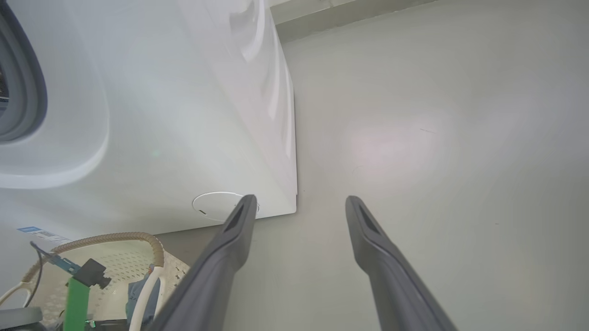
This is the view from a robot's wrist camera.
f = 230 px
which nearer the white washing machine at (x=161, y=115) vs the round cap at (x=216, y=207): The white washing machine
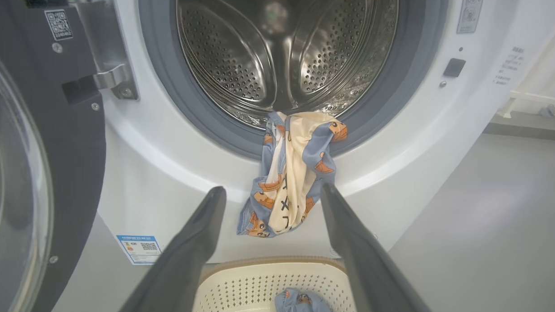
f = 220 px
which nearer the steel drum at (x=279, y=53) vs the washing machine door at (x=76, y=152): The washing machine door
